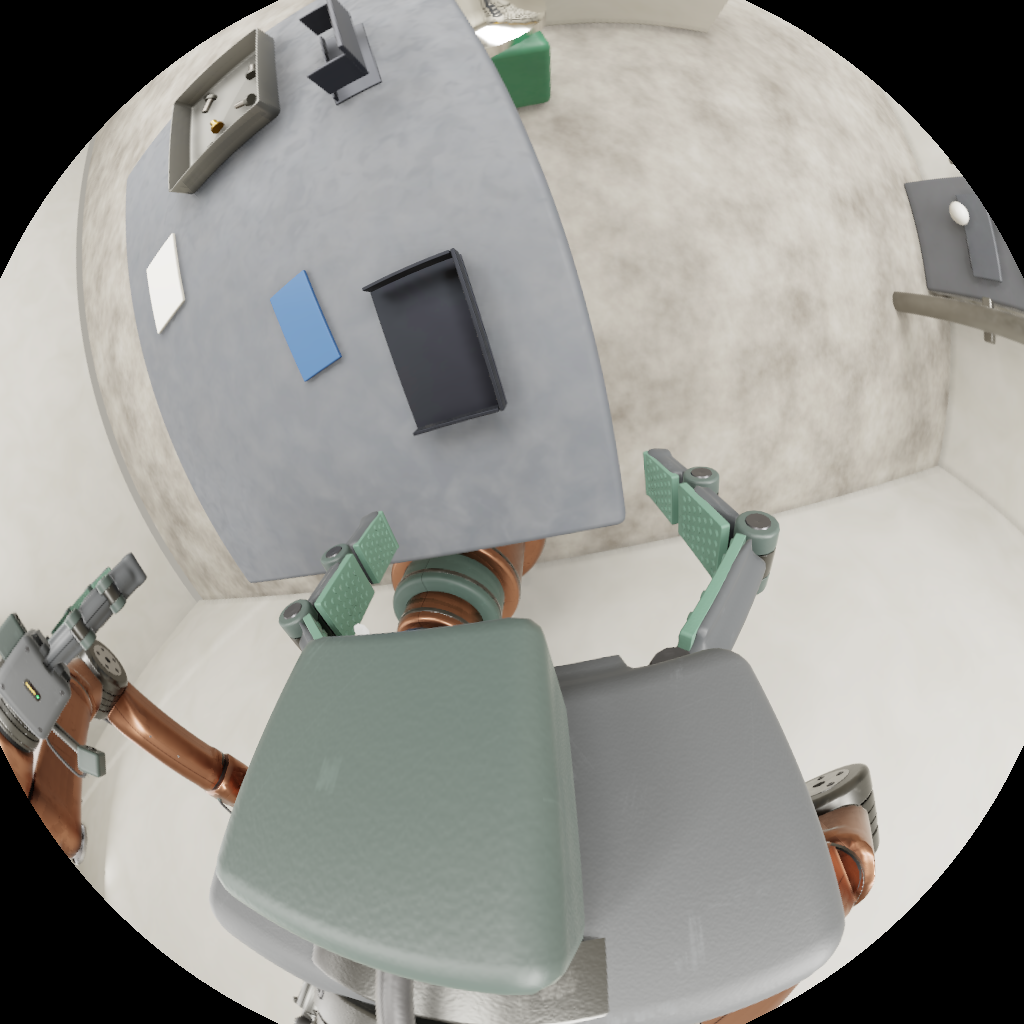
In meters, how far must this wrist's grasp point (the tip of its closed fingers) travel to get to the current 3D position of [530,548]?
0.991

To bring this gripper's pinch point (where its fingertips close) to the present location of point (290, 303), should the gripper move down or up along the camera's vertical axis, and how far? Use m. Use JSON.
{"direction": "up", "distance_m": 0.228}

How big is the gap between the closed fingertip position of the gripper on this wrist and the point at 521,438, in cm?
18.5

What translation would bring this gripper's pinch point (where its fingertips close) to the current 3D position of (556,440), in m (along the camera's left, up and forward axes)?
(-0.045, 0.068, 0.168)

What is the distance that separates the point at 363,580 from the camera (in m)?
0.143

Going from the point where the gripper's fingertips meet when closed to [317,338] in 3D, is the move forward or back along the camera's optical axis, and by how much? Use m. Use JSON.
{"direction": "forward", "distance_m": 0.121}

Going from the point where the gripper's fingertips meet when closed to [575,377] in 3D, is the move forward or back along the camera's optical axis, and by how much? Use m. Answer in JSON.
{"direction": "forward", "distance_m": 0.134}

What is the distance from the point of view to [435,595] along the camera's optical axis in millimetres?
777

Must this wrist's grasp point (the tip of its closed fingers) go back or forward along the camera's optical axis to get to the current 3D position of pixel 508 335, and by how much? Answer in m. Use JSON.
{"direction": "forward", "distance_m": 0.119}

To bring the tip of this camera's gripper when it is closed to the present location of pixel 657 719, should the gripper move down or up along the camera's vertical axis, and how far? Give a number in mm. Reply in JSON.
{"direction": "down", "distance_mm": 33}

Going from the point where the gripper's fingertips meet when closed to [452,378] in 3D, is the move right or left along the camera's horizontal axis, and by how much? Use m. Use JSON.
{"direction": "left", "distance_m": 0.059}

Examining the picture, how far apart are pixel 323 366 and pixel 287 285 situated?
11.4cm

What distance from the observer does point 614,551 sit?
4.436 ft

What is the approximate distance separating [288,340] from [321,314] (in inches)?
2.18

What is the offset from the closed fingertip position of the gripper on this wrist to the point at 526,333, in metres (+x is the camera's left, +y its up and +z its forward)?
(-0.013, 0.162, 0.117)

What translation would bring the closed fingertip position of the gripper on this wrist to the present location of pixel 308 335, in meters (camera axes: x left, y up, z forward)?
(0.225, 0.189, 0.120)

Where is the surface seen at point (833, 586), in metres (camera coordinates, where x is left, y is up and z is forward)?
(-1.113, -0.258, 0.778)

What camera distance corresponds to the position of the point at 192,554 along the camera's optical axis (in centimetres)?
177.4

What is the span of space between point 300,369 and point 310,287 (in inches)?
3.77

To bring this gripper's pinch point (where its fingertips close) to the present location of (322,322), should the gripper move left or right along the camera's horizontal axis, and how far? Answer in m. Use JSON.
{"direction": "left", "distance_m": 0.203}
